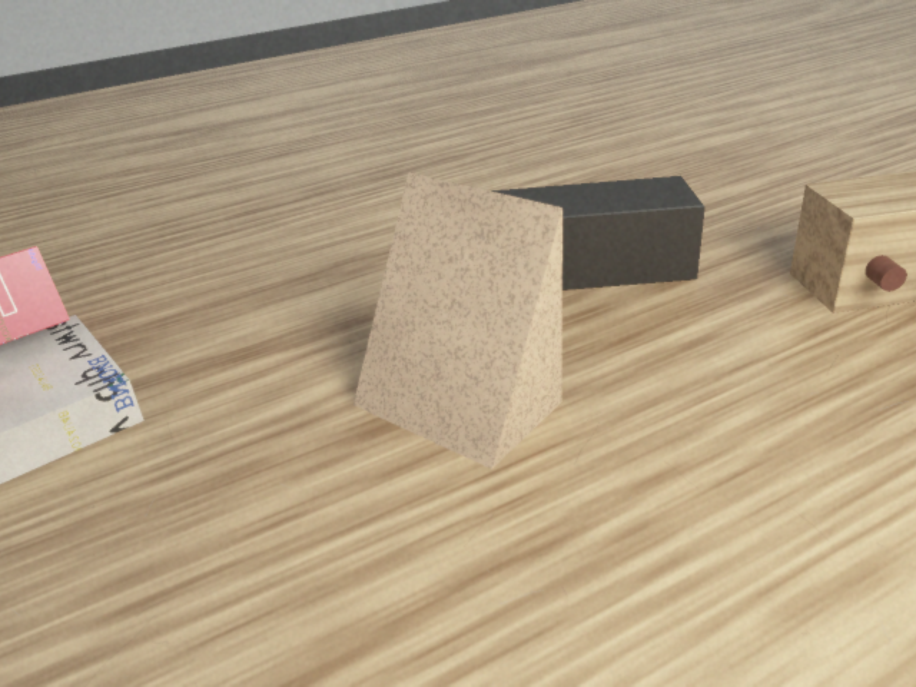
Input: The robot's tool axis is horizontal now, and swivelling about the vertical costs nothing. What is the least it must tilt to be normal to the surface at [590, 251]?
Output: 0 degrees.
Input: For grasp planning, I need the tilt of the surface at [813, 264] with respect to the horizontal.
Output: 90 degrees.
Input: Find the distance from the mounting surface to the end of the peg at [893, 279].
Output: 0.5 inches.
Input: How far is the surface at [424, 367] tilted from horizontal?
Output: 60 degrees.
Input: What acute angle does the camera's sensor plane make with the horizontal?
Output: 57 degrees.
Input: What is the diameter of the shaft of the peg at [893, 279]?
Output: 0.5 inches.
